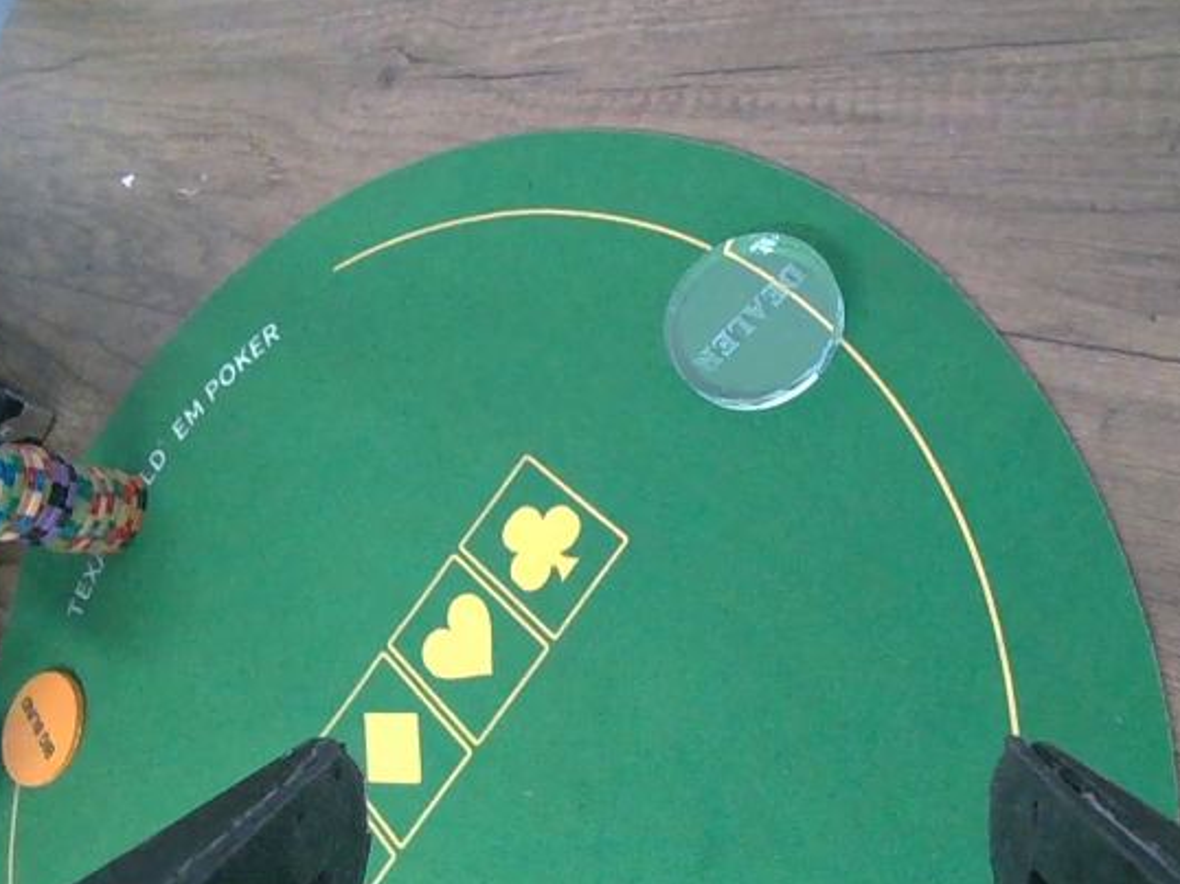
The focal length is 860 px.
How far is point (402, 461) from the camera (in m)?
0.337
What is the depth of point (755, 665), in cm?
26.1
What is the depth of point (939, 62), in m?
0.291
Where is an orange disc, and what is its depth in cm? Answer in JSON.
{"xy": [42, 727], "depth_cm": 37.5}
